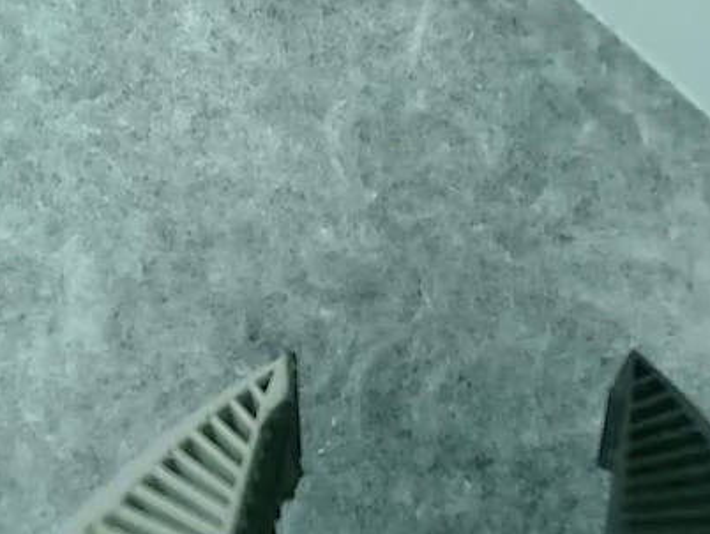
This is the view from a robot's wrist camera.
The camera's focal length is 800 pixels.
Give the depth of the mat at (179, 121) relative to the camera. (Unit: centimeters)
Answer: 17.0 cm
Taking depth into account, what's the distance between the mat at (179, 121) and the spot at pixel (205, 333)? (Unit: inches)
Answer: 1.8 in
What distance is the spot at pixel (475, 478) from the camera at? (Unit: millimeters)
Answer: 148 mm
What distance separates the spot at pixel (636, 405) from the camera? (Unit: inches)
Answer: 5.2 in
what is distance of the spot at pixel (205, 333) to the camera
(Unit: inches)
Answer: 6.1 in
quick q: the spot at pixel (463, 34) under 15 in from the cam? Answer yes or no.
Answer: Yes
